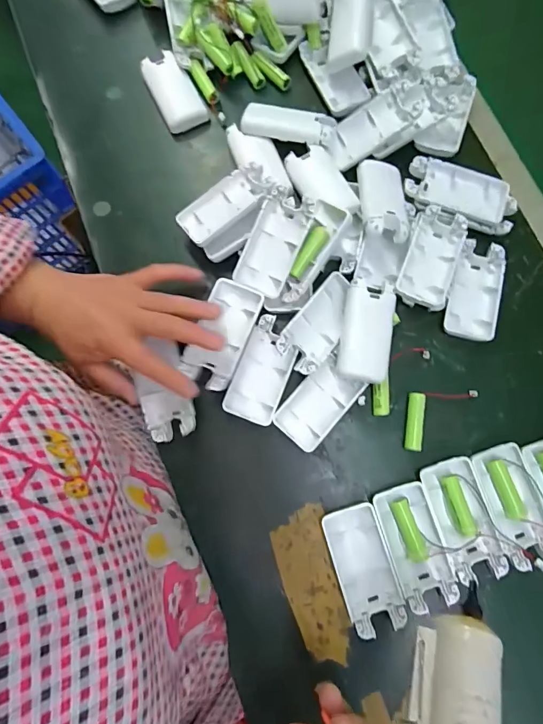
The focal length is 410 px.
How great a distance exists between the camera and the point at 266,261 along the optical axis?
37.1 centimetres

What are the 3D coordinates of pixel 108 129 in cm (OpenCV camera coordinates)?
(-17.0, -24.6, 44.1)

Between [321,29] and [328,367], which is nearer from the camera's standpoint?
[328,367]

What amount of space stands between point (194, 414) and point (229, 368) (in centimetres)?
5.0

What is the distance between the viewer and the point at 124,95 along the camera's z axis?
44.7cm

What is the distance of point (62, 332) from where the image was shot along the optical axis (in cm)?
35.0

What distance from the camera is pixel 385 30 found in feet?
1.342

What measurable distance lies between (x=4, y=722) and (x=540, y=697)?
0.377 metres

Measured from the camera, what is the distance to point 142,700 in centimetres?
20.6

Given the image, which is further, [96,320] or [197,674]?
[96,320]

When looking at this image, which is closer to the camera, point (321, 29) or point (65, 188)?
point (321, 29)

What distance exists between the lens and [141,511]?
0.276m

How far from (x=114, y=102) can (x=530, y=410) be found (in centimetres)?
52.0

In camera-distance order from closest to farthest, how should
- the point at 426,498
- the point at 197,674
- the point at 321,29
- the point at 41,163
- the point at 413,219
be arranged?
the point at 197,674 → the point at 426,498 → the point at 413,219 → the point at 321,29 → the point at 41,163

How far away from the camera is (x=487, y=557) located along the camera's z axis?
1.059ft

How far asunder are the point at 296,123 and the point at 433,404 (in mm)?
304

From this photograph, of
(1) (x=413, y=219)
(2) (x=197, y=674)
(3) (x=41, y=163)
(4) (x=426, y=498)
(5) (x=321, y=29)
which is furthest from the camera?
(3) (x=41, y=163)

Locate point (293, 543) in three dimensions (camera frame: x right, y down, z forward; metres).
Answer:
(0.020, 0.152, 0.345)

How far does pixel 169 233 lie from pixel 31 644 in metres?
0.335

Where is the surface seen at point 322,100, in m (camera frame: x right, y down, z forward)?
(0.055, -0.276, 0.424)

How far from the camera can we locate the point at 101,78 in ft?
1.471

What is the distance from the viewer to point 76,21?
1.529ft

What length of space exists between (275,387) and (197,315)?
9.2 centimetres
